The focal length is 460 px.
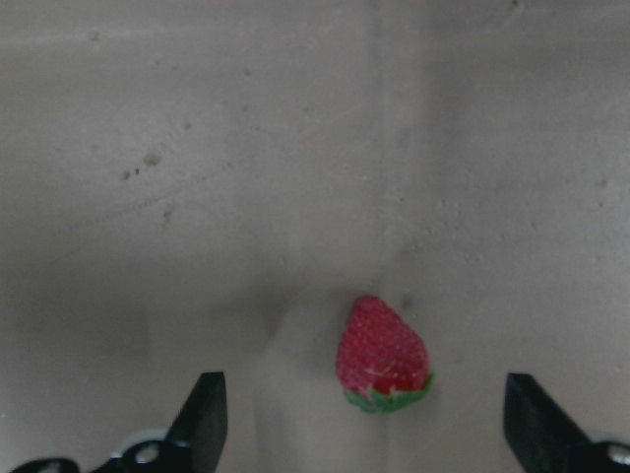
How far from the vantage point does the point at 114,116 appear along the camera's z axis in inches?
5.84

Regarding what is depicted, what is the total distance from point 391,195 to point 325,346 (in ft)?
0.206

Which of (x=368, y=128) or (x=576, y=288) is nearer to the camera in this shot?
(x=368, y=128)

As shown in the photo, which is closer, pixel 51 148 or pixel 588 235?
pixel 51 148

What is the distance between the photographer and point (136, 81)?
0.146m

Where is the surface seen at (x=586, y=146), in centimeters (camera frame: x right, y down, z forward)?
(9.5, -3.2, 16.6)

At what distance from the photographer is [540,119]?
0.162 meters

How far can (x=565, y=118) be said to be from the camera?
162 mm

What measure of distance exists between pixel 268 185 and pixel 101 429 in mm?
114

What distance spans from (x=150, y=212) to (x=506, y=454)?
6.98 inches

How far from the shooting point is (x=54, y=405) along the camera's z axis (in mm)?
171

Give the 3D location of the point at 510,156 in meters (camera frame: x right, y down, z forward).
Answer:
(0.067, -0.029, 0.164)

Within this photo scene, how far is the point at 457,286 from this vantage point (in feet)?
0.576

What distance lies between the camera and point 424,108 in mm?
157

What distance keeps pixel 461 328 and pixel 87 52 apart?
6.40 inches

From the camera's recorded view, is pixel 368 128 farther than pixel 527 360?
No

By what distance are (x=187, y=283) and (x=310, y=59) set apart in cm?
8.8

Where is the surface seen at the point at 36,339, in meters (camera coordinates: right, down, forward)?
(-0.103, 0.037, 0.165)

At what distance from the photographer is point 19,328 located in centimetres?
16.3

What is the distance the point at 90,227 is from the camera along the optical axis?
0.157 meters

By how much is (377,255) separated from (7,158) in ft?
0.421
